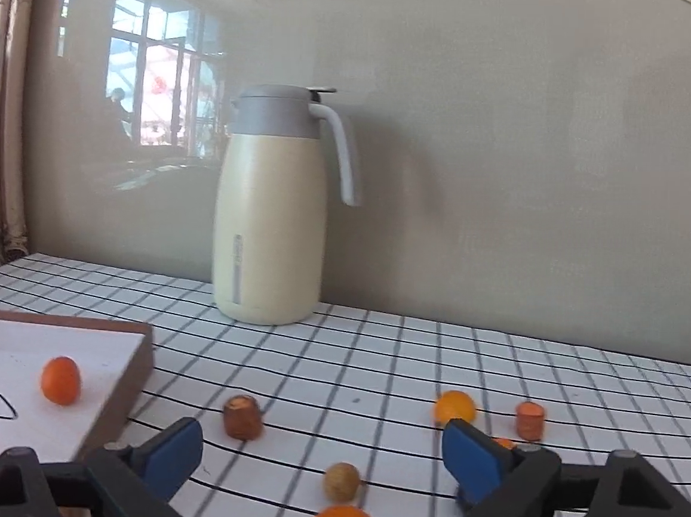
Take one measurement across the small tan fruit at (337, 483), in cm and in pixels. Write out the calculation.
Actual size ≈ 2.5 cm
Edge pixels: (322, 483), (362, 483)
Apparent size = 362 - 322 = 40 px
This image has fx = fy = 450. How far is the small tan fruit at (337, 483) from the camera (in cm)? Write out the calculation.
Distance = focal length · actual size / apparent size = 450 · 2.5 / 40 = 28.1 cm
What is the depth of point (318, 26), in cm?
50.3
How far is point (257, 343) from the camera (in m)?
0.47
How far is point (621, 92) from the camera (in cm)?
43.2
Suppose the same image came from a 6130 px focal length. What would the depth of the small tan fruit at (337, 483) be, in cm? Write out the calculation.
Distance = focal length · actual size / apparent size = 6130 · 2.5 / 40 = 383.1 cm
